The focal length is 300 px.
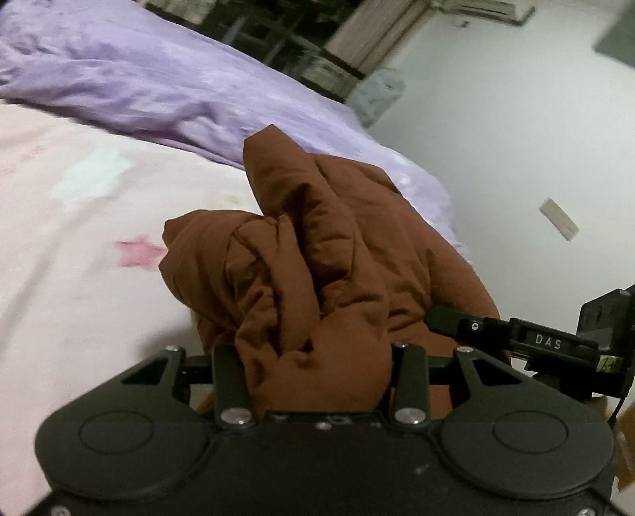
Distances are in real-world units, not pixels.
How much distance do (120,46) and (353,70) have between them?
2.201m

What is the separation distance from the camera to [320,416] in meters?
0.060

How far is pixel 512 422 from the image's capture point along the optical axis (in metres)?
0.049

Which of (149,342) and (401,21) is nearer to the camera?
(149,342)

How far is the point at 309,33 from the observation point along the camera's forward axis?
244.9 centimetres

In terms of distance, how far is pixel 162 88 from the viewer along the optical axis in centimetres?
43.5

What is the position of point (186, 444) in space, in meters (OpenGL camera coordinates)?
(-0.028, -0.037, -0.046)

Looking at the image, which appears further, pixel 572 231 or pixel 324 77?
pixel 324 77

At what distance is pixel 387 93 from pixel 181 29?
5.600ft

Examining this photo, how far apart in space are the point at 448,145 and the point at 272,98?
1.416 meters

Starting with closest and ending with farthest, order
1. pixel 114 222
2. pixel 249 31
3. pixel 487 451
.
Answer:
pixel 487 451 → pixel 114 222 → pixel 249 31

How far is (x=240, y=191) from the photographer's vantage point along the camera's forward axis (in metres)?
0.472

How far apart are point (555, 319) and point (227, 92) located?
4.932 ft

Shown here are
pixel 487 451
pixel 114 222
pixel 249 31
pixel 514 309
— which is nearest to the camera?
pixel 487 451

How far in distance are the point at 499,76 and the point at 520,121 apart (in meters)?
0.433

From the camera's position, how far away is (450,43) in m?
1.787

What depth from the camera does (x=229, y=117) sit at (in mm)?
517

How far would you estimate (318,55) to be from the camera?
6.668 ft

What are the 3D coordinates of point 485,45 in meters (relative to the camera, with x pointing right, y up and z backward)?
(1.197, 1.589, -1.531)

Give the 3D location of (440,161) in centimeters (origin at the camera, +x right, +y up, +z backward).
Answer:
(74.3, 63.1, -173.8)

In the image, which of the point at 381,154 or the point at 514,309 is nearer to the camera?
the point at 381,154

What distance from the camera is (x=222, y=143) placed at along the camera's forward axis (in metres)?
0.502

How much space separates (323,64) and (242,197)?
2.205 meters
